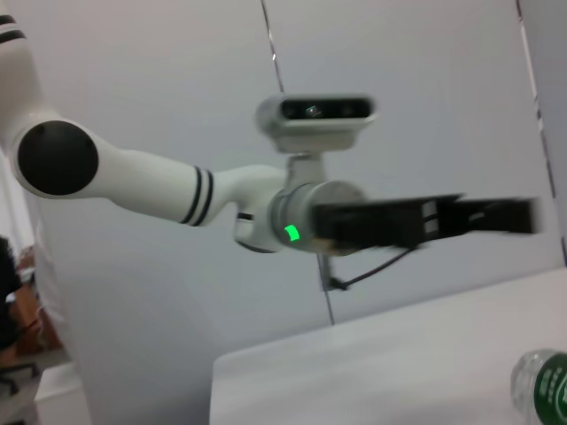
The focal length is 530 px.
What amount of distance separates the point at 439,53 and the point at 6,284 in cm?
309.3

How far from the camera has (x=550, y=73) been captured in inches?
32.69

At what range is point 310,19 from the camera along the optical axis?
0.83 meters

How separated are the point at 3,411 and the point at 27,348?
1.08m

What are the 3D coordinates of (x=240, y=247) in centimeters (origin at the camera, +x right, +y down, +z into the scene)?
(-7.8, 5.4, 84.7)

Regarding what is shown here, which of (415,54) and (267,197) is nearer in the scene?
(267,197)

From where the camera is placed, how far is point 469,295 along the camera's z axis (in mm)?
859

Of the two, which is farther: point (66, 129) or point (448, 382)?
point (448, 382)

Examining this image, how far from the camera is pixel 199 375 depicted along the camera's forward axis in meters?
0.84

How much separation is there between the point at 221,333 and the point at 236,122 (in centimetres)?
33.2

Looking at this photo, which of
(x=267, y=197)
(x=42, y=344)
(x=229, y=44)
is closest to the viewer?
(x=267, y=197)

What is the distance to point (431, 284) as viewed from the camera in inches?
34.86

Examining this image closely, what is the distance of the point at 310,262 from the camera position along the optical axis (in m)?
0.86

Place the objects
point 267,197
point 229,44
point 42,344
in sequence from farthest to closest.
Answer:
point 42,344 → point 229,44 → point 267,197

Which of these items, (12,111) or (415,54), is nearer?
(12,111)

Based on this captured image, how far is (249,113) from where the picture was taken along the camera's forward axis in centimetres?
83.1

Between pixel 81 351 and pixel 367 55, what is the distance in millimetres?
636

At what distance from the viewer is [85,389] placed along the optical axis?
0.82 m

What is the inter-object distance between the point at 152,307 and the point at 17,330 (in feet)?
10.04

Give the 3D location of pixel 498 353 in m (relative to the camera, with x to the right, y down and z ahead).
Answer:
(0.234, 0.157, 0.607)

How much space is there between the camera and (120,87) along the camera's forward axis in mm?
805

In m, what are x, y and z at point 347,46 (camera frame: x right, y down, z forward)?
(0.091, -0.262, 0.843)

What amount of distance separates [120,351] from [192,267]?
0.554 ft
